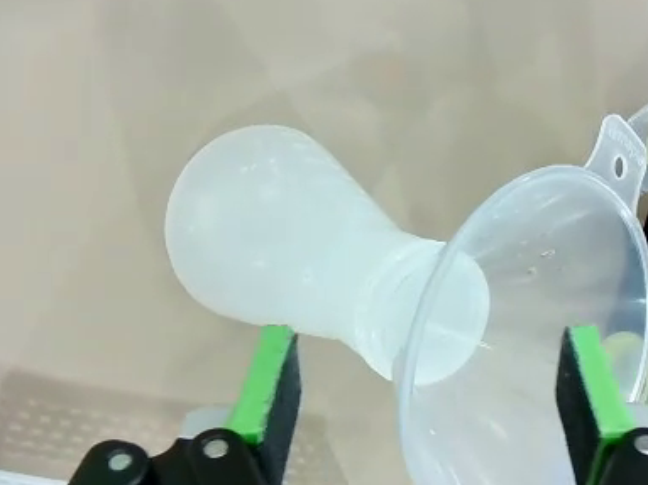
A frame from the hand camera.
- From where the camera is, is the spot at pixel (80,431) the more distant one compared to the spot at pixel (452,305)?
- yes
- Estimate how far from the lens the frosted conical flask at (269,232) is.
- roughly 33.4 cm
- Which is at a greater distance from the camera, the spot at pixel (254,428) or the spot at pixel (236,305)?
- the spot at pixel (236,305)
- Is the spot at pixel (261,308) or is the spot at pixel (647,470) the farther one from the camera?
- the spot at pixel (261,308)
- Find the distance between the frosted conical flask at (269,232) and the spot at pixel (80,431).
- roughly 15.6 cm
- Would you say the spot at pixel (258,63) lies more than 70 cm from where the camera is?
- no
